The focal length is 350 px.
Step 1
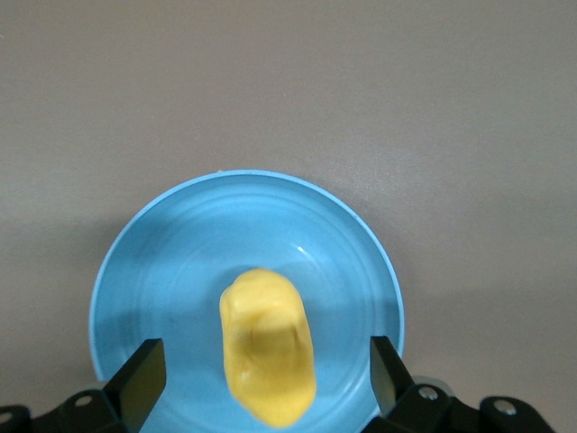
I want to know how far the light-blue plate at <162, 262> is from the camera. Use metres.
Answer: 0.230 metres
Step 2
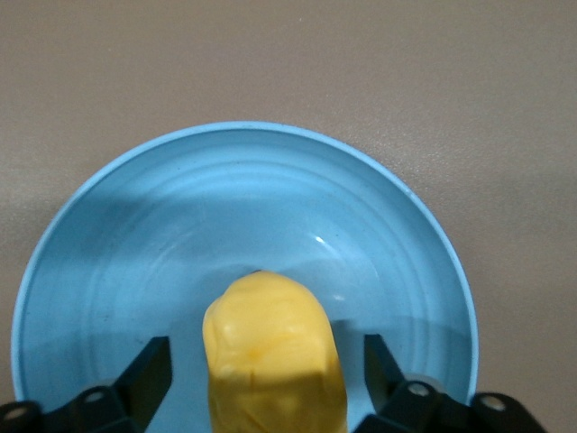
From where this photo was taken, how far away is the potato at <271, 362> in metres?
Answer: 0.114 metres
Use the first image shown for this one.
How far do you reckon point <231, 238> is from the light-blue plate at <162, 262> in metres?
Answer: 0.048 metres
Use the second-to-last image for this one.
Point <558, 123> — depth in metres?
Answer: 0.238 metres
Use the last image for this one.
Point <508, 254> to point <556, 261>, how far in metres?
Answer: 0.024 metres
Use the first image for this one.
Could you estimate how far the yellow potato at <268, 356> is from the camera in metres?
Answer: 0.185 metres
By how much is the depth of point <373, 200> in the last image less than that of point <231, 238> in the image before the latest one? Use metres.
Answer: 0.081 metres
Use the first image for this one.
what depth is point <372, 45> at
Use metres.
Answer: 0.238 metres
